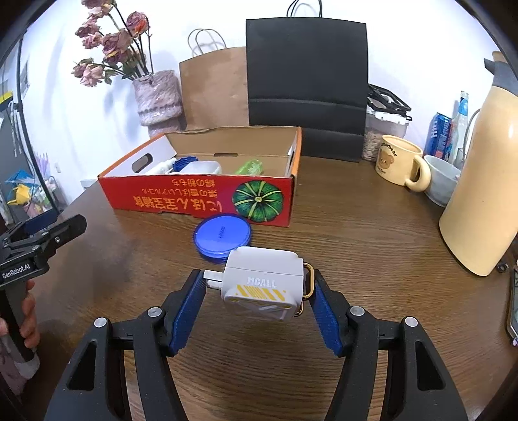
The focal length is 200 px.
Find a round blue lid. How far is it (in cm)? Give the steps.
Position in the image: (222, 238)
Opposite edges: (198, 252), (244, 218)
Span in pixels = sqrt((244 - 198)**2 + (252 - 218)**2) = 57 px
Actual span ~ 6.6 cm
Distance from the camera = focal length * actual span / span in pixels = 200 * 6.6 / 57 = 23.2 cm
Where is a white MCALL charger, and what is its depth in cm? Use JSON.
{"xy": [262, 285], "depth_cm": 9.6}
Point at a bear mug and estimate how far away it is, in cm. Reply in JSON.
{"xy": [401, 162], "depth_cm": 28.5}
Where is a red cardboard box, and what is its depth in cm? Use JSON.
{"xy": [181, 194], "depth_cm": 23.9}
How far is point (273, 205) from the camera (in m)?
0.221
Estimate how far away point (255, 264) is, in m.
0.104
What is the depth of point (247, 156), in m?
0.421
